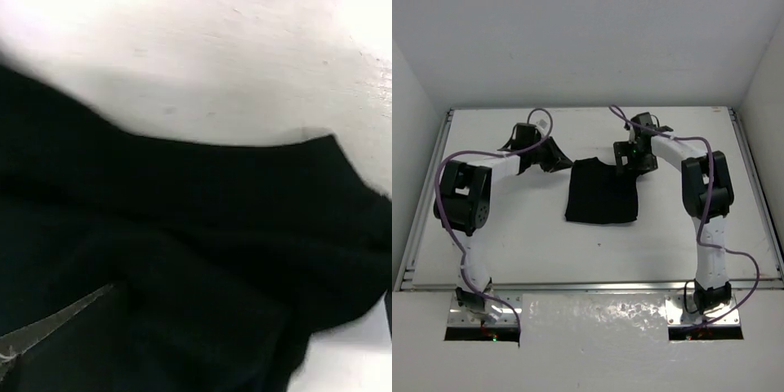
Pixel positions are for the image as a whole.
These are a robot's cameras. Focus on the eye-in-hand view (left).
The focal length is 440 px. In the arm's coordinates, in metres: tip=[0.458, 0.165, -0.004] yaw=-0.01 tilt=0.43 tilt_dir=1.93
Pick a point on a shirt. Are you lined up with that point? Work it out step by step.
Shirt: at (233, 233)
Where the gripper would land: (253, 282)
Gap right in the image ≈ -0.008 m
Gap up in the image ≈ 0.016 m
Image right, in the arm's axes = (cos(yaw), sin(yaw)) = (cos(-0.01), sin(-0.01)) = (1.000, -0.010)
Image up, in the arm's axes = (-sin(yaw), cos(yaw)) = (0.010, 1.000)
Move = gap right × image right + gap up × image up = -0.008 × (1.000, -0.010) + 0.016 × (0.010, 1.000) = (-0.008, 0.016) m
Target = tip + move = (0.458, 0.165) + (-0.008, 0.016) = (0.450, 0.181) m
Distance to move = √((-0.008)² + 0.016²) = 0.018 m
Lined up (within 0.02 m)? 0.018 < 0.02, so yes
